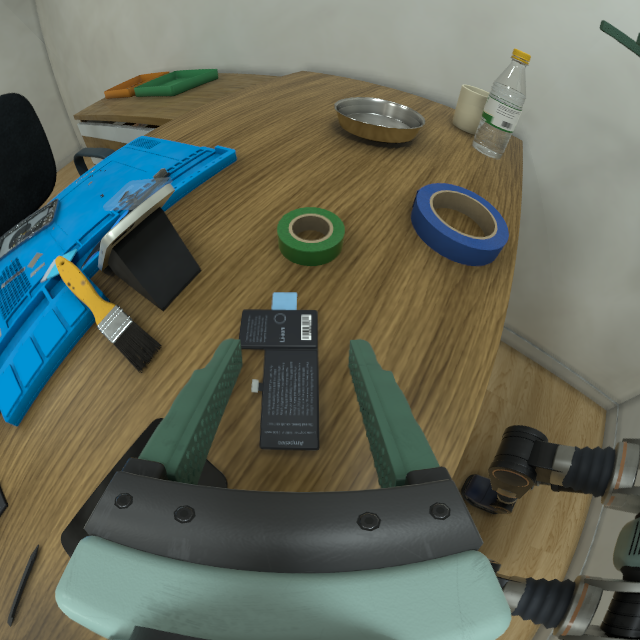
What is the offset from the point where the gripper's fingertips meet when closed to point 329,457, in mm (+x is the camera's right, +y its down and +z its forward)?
(20, 72, 15)

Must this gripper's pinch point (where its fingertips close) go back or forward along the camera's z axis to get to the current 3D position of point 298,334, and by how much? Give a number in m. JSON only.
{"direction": "forward", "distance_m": 0.056}

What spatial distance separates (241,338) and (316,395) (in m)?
0.071

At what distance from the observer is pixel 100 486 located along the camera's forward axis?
15.2cm

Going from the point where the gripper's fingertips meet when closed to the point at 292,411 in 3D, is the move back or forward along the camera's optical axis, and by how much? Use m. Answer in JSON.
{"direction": "forward", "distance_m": 0.026}

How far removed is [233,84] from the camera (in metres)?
0.682

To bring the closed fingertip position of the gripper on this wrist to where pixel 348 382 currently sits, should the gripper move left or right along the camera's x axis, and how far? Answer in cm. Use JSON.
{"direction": "right", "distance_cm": 3.5}

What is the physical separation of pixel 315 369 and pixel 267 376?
3.4 cm

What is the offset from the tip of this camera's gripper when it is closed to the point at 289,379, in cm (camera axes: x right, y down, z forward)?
(-0.7, 2.3, 3.7)

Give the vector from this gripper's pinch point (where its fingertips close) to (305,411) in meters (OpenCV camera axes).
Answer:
(0.004, 0.043, 0.026)

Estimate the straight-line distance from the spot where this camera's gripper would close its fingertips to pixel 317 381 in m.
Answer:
0.047

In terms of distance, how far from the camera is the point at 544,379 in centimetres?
100.3

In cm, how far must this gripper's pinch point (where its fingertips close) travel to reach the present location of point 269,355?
5.2

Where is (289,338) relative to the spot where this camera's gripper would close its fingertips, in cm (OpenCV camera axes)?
(-0.9, -0.5, 5.4)

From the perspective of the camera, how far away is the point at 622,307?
0.621 m

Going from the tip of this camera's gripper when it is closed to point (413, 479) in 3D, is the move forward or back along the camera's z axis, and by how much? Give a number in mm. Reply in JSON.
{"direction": "back", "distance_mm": 98}

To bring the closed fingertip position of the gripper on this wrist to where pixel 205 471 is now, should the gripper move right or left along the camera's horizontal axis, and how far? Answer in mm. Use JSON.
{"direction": "left", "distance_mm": 62}

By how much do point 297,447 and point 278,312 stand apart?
104mm

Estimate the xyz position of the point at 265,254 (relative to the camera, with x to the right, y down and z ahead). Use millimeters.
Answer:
(-51, -61, 269)

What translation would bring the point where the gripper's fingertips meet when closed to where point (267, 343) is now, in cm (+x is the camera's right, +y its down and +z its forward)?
(-2.5, -0.1, 5.1)
